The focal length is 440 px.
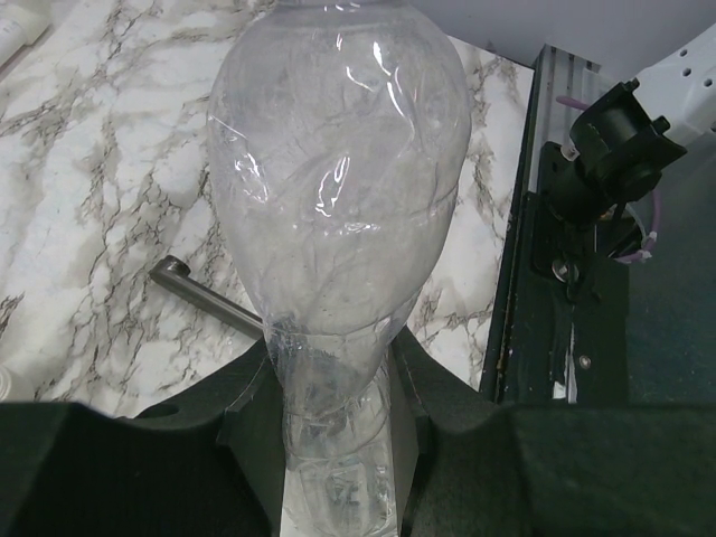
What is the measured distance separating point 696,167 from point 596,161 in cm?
32.6

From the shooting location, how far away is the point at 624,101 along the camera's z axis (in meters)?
0.38

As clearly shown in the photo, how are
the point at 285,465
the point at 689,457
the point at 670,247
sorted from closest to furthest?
the point at 689,457
the point at 285,465
the point at 670,247

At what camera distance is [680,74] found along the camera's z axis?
345 millimetres

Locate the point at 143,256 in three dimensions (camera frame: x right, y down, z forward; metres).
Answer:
(-0.188, -0.015, 0.376)

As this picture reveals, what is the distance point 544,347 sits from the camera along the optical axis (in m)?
0.42

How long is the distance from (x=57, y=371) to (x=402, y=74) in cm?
34.4

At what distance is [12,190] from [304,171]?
40.7cm

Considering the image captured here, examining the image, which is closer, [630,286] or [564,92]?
[630,286]

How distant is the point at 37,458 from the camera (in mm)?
35

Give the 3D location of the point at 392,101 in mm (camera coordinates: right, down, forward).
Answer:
(7, -38, 97)

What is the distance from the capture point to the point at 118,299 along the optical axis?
13.96 inches

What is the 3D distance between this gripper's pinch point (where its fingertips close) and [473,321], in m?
0.29

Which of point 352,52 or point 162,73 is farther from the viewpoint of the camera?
point 162,73

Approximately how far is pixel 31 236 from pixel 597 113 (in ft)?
1.66

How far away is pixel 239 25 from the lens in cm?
54.1

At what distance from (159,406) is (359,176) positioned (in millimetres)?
61

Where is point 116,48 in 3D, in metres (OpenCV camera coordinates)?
(-0.271, -0.249, 0.479)

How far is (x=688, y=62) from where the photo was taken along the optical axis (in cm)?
34.2

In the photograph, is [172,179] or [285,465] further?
[172,179]

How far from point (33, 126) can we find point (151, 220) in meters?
0.15

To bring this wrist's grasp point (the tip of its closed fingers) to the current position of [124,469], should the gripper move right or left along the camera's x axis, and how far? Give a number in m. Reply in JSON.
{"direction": "left", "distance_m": 0.019}

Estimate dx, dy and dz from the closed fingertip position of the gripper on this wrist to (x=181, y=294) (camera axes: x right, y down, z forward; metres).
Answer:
(-0.137, -0.002, 0.201)

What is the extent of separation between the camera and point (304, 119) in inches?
3.83

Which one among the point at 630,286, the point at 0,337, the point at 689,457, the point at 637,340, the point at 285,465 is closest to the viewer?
the point at 689,457

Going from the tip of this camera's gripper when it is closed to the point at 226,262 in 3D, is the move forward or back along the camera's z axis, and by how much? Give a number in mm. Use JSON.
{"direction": "forward", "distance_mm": 241}

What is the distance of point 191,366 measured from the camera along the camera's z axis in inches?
13.51
